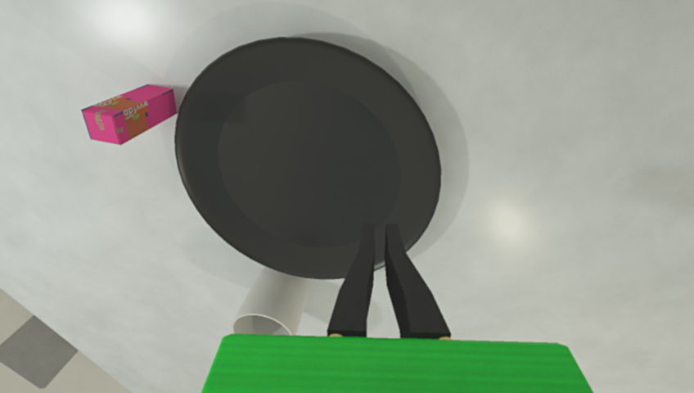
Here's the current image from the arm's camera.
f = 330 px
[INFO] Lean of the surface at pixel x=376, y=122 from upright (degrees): 88 deg
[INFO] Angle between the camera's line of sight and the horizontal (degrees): 57 deg
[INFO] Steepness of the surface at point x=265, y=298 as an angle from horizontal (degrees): 89 deg
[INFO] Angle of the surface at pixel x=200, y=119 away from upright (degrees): 69 deg
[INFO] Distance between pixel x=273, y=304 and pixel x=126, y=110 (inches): 7.9 inches
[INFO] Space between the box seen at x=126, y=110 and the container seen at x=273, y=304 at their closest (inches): 6.9 inches
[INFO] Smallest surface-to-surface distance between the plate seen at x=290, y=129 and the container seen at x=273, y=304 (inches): 0.2 inches
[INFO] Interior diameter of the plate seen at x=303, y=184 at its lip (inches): 8.7 inches
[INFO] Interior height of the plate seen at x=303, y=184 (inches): 0.5 inches
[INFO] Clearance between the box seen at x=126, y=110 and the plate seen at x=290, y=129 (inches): 0.3 inches
